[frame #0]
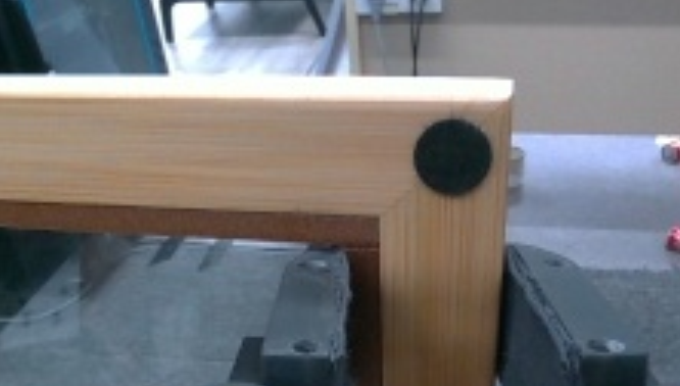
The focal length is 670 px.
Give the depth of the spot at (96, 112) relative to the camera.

roughly 0.10 m

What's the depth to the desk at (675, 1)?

roughly 1.28 m

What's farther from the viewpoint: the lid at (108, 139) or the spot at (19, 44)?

the spot at (19, 44)

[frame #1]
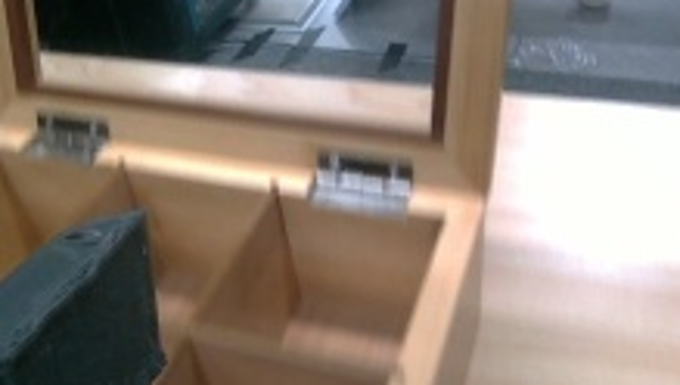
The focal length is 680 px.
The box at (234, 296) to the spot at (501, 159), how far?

roughly 0.19 m

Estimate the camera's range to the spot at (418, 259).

roughly 0.26 m

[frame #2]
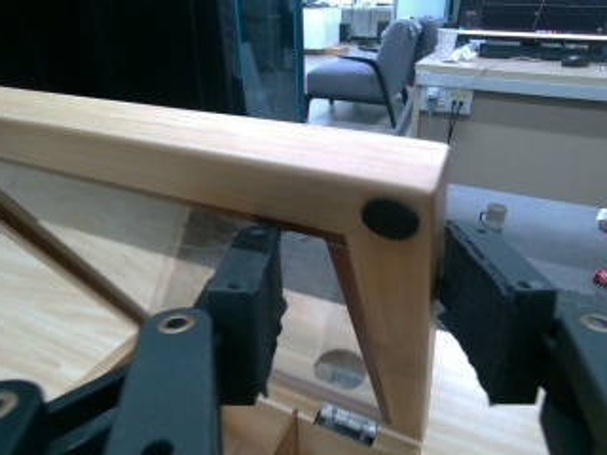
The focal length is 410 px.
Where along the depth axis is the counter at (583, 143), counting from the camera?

roughly 1.27 m

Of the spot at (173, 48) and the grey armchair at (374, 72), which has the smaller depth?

the spot at (173, 48)

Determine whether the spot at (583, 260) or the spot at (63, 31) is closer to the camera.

the spot at (63, 31)

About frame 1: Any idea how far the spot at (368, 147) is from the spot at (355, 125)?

roughly 0.01 m

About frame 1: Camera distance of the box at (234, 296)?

roughly 0.25 m

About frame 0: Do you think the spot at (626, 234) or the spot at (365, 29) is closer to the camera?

the spot at (365, 29)

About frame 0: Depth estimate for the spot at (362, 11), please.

roughly 1.38 m

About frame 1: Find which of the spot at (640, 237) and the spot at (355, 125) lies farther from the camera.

the spot at (640, 237)

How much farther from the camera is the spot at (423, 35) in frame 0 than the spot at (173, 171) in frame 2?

1.31 m

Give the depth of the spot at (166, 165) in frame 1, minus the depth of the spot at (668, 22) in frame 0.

-1.02 m

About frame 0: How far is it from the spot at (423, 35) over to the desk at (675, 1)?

roughly 0.48 m

